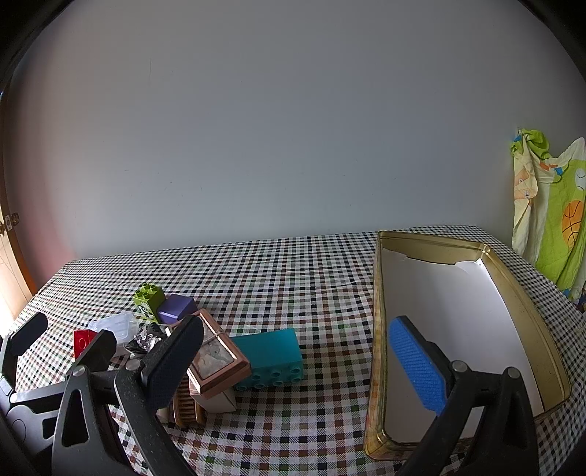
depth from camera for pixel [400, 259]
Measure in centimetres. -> 30.6
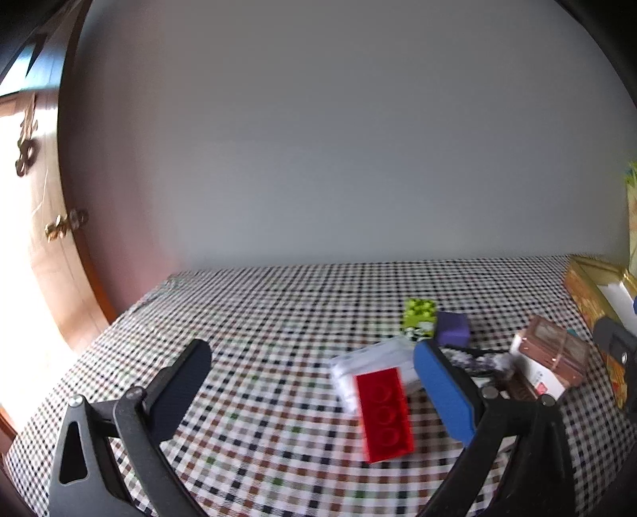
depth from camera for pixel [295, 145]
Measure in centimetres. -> 38.2
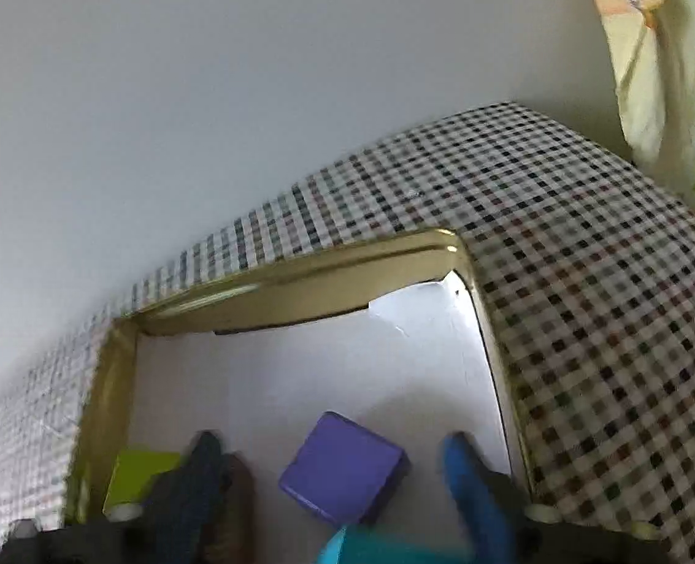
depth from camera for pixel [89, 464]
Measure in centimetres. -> 14.0
